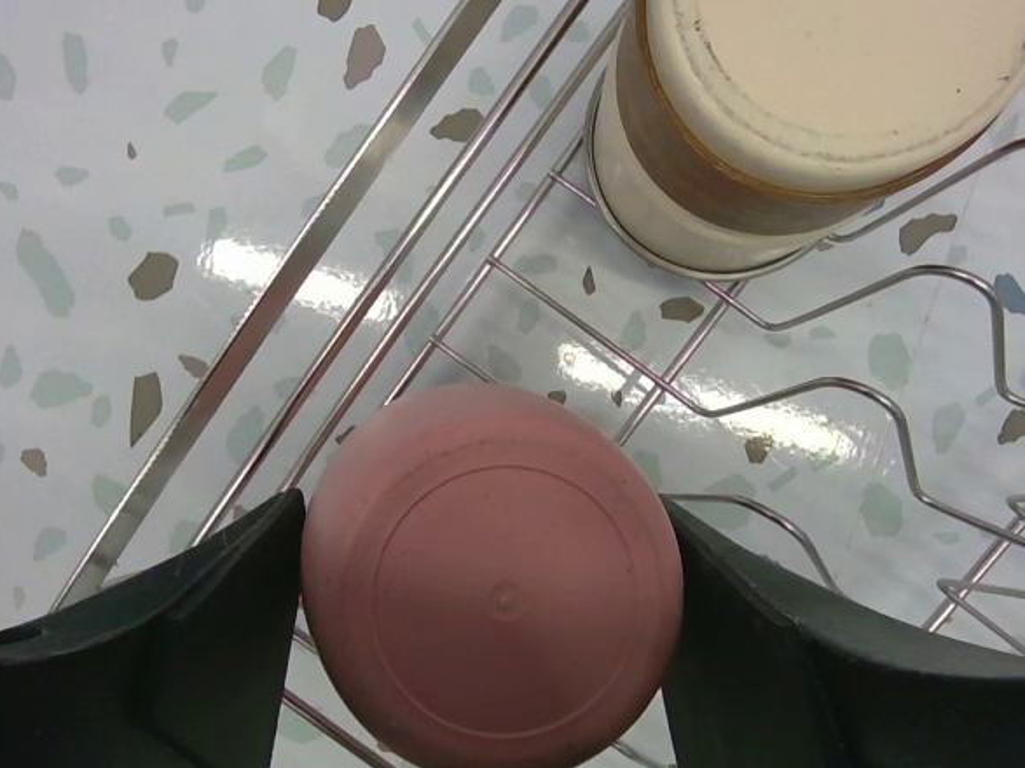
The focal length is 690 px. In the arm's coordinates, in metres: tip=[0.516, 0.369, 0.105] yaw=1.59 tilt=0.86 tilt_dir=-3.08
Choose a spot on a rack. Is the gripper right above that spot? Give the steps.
Rack: at (653, 384)
Where the gripper would land: (473, 512)
Offset right in the picture ≈ 0.055 m
Offset up in the picture ≈ 0.031 m
Picture right, in the arm's axes = (cos(yaw), sin(yaw)) = (cos(1.59), sin(1.59)) = (-0.019, 1.000)
Picture up, in the arm's axes = (-sin(yaw), cos(yaw)) = (-1.000, -0.019)
Move = offset right · picture right + offset up · picture up = 0.055 · (-0.019, 1.000) + 0.031 · (-1.000, -0.019) = (-0.032, 0.054) m
New position = tip + move = (0.516, 0.369) + (-0.032, 0.054) = (0.484, 0.423) m
Distance to move = √((-0.032)² + 0.054²) = 0.063 m
Lined up (within 0.02 m)? 0.063 ≥ 0.02, so no
